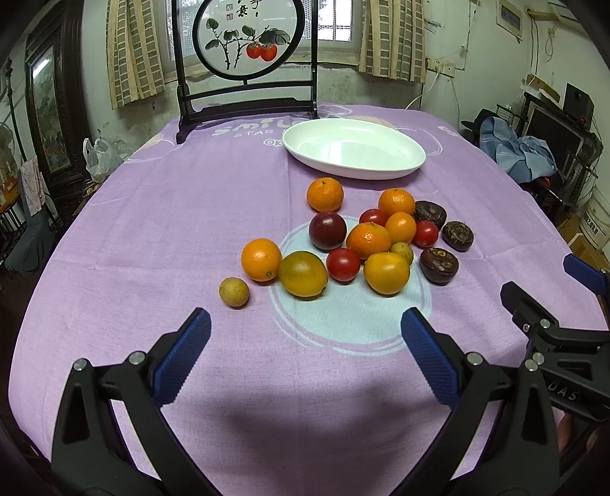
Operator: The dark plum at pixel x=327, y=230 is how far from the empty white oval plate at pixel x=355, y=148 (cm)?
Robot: 26.3 centimeters.
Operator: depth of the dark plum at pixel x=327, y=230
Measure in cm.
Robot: 22.3 centimeters.
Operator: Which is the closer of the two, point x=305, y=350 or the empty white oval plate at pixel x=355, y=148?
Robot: Point x=305, y=350.
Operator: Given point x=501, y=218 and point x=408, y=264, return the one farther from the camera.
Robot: Point x=501, y=218.
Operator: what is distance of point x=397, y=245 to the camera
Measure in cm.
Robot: 21.4 centimeters.
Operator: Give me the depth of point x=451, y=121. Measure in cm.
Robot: 107.0 centimeters.
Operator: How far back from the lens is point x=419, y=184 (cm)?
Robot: 33.8 centimeters.
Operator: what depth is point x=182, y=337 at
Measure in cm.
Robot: 7.9 centimeters.
